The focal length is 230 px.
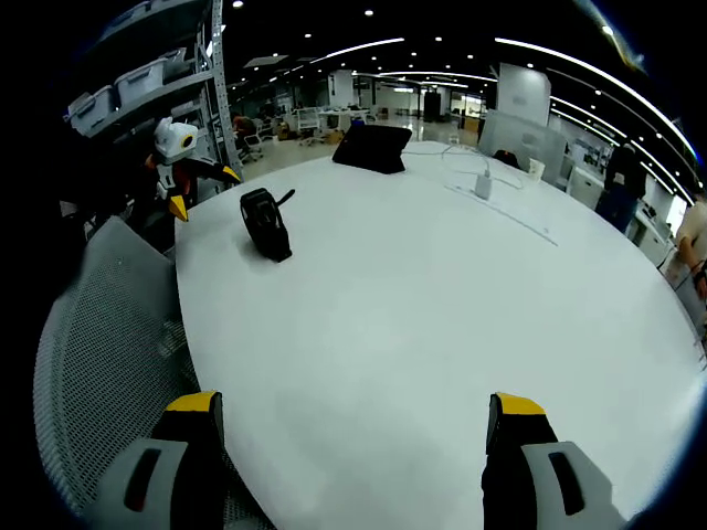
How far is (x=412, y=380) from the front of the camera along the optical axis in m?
0.185

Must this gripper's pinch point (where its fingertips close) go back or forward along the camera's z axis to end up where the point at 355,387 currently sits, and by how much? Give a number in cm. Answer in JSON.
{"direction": "forward", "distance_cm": 5.8}

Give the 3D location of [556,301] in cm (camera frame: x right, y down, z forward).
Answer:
(27.5, 3.1, 23.3)

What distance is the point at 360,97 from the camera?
14.848 feet

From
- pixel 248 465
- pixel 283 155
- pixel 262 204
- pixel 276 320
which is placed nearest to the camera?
pixel 248 465

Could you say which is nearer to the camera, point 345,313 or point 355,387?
point 355,387

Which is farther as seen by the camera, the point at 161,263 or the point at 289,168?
the point at 289,168

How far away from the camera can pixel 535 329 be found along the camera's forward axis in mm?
208

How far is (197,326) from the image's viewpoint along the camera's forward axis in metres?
0.230

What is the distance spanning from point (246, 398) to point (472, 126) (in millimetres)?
5991

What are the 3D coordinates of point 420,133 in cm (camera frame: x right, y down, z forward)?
(125.6, -284.5, 377.2)

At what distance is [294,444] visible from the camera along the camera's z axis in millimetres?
147

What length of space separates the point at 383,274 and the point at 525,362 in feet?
0.632

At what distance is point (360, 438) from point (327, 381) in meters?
0.058

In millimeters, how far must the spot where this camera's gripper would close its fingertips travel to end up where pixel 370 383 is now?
66

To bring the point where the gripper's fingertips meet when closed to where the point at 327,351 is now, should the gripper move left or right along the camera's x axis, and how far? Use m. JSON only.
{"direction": "left", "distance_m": 0.030}

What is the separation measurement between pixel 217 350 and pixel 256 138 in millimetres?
5000

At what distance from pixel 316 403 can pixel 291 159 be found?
351.4 cm

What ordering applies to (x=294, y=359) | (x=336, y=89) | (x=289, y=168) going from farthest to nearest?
(x=336, y=89), (x=289, y=168), (x=294, y=359)

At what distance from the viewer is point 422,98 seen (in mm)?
4304

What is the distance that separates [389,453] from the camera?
0.141 meters

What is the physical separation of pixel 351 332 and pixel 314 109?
4.828 meters

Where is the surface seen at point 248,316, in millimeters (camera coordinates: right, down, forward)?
(-120, 41, 240)

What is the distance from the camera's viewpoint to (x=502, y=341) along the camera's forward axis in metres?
0.203

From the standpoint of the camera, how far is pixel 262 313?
244 mm

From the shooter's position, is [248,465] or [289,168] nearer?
[248,465]

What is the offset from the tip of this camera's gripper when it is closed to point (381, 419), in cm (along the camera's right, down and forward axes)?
(1.7, 5.0, 3.7)
